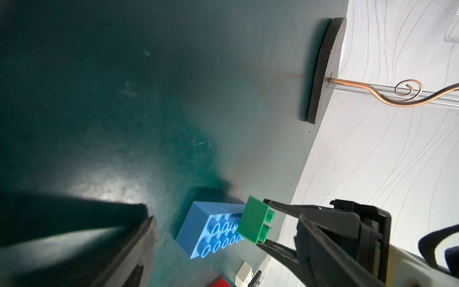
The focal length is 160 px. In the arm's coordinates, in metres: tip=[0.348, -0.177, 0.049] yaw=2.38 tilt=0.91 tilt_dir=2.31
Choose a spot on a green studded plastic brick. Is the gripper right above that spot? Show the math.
Green studded plastic brick: pixel (252, 228)
Where the gripper would land: (186, 197)
Gap right in the image ~ 0.034 m
Gap up in the image ~ -0.040 m
Image right, in the arm's axes = (cos(yaw), sin(yaw)) = (cos(2.38), sin(2.38)) = (-0.724, 0.690)
Image up, in the arm's axes = (-sin(yaw), cos(yaw)) = (-0.690, -0.724)
Move = gap right * image right + gap up * image up = 0.034 * (-0.724, 0.690) + (-0.040) * (-0.690, -0.724) = (0.003, 0.052) m
Target = tip + move = (0.348, -0.177) + (0.003, 0.052) = (0.351, -0.125) m
Length of the move = sqrt(0.003**2 + 0.052**2) = 0.052 m
Lined up (within 0.02 m)? 0.052 >= 0.02, so no
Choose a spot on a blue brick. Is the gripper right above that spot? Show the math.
Blue brick: pixel (208, 233)
Where the gripper would land: (186, 197)
Gap right in the image ~ 0.002 m
Gap up in the image ~ -0.027 m
Image right, in the arm's axes = (cos(yaw), sin(yaw)) = (cos(2.38), sin(2.38)) = (-0.724, 0.690)
Image up, in the arm's axes = (-sin(yaw), cos(yaw)) = (-0.690, -0.724)
Move = gap right * image right + gap up * image up = 0.002 * (-0.724, 0.690) + (-0.027) * (-0.690, -0.724) = (0.017, 0.021) m
Target = tip + move = (0.348, -0.177) + (0.017, 0.021) = (0.365, -0.156) m
Length of the move = sqrt(0.017**2 + 0.021**2) = 0.027 m
Lined up (within 0.02 m)? 0.027 >= 0.02, so no
